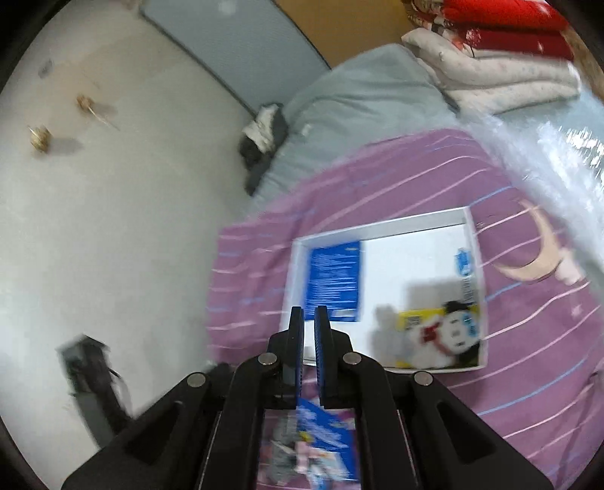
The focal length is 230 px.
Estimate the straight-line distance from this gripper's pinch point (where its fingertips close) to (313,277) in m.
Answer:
0.24

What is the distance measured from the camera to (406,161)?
1.109 feet

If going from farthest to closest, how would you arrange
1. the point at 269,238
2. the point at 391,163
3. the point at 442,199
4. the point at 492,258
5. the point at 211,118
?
the point at 211,118 → the point at 269,238 → the point at 391,163 → the point at 442,199 → the point at 492,258

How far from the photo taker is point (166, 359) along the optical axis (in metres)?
0.43

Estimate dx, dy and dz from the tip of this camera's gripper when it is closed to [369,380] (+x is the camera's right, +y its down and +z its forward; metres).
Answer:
(0.020, 0.006, -0.062)

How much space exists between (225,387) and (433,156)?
0.39 m

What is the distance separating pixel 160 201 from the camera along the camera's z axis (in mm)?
512

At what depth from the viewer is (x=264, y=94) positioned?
2.851 ft

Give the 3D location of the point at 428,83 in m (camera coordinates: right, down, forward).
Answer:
(0.348, -0.489, 0.462)

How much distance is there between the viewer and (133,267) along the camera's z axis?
419mm

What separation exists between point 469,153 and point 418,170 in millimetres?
95

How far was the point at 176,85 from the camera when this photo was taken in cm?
57.9

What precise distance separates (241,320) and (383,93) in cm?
67.8

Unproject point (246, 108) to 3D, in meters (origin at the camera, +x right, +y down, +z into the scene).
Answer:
(-0.293, -0.697, 0.933)

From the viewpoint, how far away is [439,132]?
344mm

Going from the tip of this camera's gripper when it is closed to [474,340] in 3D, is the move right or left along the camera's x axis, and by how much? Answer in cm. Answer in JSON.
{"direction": "right", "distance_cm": 16.1}

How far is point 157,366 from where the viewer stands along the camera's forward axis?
15.81 inches

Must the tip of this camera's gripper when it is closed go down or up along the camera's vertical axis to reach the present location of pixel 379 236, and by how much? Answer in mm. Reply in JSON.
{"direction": "up", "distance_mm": 61}

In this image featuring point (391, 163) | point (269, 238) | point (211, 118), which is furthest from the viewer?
point (211, 118)

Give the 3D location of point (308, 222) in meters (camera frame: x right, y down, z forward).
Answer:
(0.003, -0.055, 0.408)

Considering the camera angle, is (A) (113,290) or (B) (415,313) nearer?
(B) (415,313)

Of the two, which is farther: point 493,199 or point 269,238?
point 269,238

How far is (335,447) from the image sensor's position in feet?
0.56

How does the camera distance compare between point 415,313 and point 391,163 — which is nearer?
point 415,313

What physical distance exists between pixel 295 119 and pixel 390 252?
61.2cm

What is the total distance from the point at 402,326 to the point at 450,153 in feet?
0.90

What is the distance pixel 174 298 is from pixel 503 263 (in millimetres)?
643
